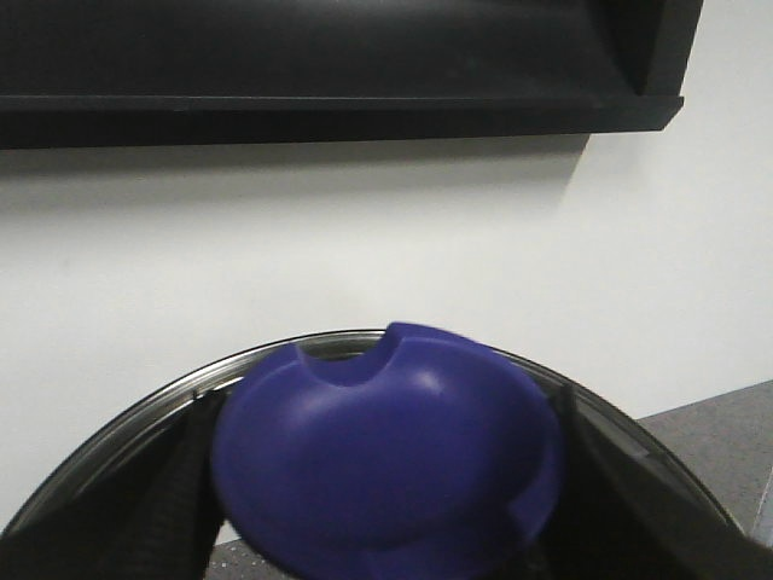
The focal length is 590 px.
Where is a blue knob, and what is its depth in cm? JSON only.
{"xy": [404, 459], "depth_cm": 9.1}
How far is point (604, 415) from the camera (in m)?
0.17
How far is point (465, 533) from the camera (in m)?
0.08
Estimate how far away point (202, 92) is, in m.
0.29
